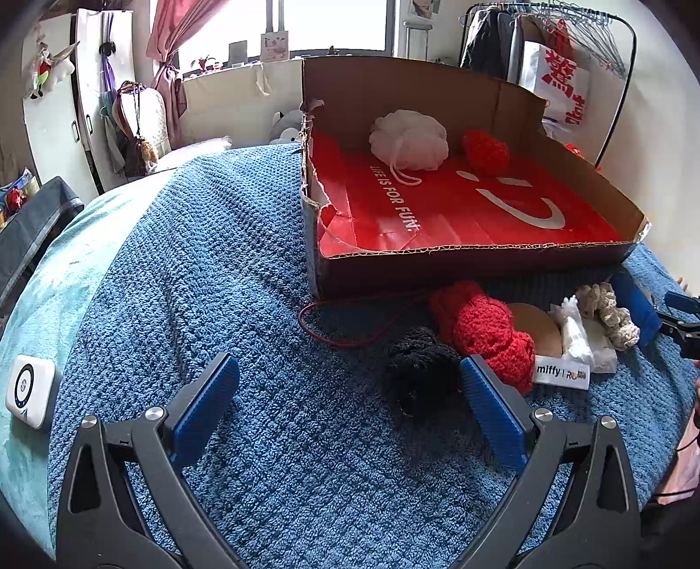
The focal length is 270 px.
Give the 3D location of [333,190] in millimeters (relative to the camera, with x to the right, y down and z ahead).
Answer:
(-11, -71, 207)

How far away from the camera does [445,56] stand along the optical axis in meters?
1.247

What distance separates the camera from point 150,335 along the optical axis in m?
0.131

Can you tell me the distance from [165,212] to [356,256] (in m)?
0.226

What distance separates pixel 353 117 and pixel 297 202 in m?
0.162

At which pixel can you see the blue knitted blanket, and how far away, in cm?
[210,262], 17.9 cm

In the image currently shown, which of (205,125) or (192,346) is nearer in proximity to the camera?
(192,346)

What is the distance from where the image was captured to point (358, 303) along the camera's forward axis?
15.6 centimetres

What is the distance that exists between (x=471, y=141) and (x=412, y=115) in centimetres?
9.6

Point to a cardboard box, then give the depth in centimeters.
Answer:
(473, 262), 14.2 centimeters

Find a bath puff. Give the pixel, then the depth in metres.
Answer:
(409, 140), 0.264 metres

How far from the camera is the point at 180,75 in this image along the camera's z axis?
3.942 ft

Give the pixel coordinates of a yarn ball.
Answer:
[486,152]

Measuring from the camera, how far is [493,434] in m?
0.071

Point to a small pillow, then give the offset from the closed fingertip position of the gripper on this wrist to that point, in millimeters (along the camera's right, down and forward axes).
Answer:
(575, 335), offset (132, -3, -18)

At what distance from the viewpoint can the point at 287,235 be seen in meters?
0.197

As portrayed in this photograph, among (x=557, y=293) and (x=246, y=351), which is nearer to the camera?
(x=246, y=351)

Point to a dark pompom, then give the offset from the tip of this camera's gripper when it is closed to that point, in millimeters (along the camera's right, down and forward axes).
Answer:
[419, 372], offset (29, 2, -32)

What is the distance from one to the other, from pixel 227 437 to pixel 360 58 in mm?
377

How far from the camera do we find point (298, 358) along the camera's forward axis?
13.0cm

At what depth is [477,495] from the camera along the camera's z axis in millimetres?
78

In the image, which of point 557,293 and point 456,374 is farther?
point 557,293

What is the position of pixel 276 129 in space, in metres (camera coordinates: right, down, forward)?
(-0.450, -0.951, 1.481)
